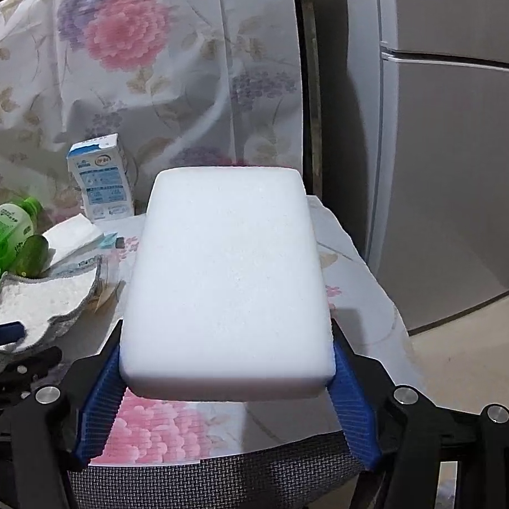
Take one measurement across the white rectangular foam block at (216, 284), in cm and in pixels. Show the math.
Physical span ≈ 6.8 cm
Edges: (128, 284), (324, 284)
Apparent span = 324 − 128 = 196 px
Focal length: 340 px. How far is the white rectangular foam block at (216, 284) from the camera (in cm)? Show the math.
Depth = focal length × physical span ÷ apparent span = 340 × 6.8 ÷ 196 = 11.8 cm
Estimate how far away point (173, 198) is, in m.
0.14
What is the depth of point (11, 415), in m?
0.06
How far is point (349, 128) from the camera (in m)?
0.55
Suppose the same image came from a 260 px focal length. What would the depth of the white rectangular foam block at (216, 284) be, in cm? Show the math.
Depth = focal length × physical span ÷ apparent span = 260 × 6.8 ÷ 196 = 9.0 cm
